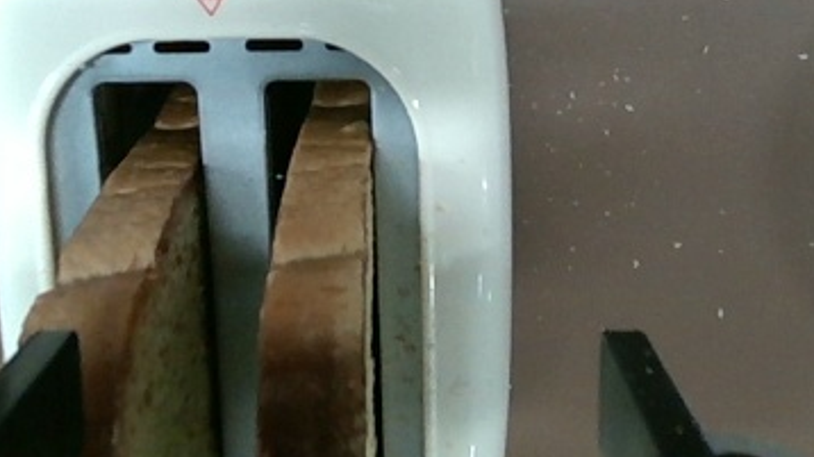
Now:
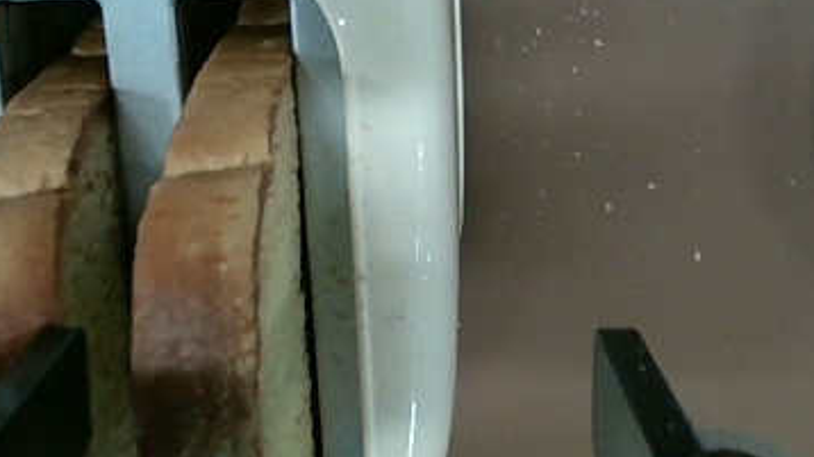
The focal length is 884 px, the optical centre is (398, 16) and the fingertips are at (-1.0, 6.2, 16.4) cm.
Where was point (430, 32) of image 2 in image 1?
[495, 123]
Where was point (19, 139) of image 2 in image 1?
[115, 220]
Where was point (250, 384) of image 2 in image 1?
out of view
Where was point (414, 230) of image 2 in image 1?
[478, 302]
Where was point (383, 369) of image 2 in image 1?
[447, 431]
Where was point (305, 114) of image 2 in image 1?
[380, 194]
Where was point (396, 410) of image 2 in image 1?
out of view
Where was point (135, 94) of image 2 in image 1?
[224, 171]
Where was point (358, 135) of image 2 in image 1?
[431, 215]
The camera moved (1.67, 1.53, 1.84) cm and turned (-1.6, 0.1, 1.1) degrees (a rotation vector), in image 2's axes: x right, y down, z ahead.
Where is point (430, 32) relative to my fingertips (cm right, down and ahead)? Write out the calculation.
Match in image 1: (495, 123)
Lens distortion: small
Corrected for the turn = (495, 123) rotated by (1.6, -0.1, -1.1) degrees = (495, 96)
Shift in x = 495 − 430 = 65 px
Pixels from centre = 495 − 398 = 97 px
Depth = (focal length × move right − pixels from centre × move ahead) / shift = (884 × 1.67 − 97 × 1.84) / 65 = (1476.28 − 178.48) / 65 = 1297.8 / 65 = 20.0 cm
Right of the camera = (x − centre x) × depth / focal length = (430 − 398) × 20.0 / 884 = 0.7 cm
Down from the camera = (y − centre y) × depth / focal length = (32 − 16) × 20.0 / 884 = 0.4 cm
From the fingertips = (right, down, depth) − fingertips = (0.7, 0.4, 20.0) − (-1.0, 6.2, 16.4) = (1.7, -5.8, 3.6) cm
Would the fingertips close on that exact spot? no
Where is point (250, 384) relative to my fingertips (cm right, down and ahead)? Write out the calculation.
Match in image 1: out of view, so can't triangulate
Depth ≈ 13.1 cm
Right of the camera = (x − centre x) × depth / focal length = (250 − 398) × 13.1 / 884 = -2.2 cm
Down from the camera = (y − centre y) × depth / focal length = (384 − 16) × 13.1 / 884 = 5.5 cm
From the fingertips = (right, down, depth) − fingertips = (-2.2, 5.5, 13.1) − (-1.0, 6.2, 16.4) = (-1.2, -0.7, -3.3) cm
Would the fingertips close on that exact spot? maybe
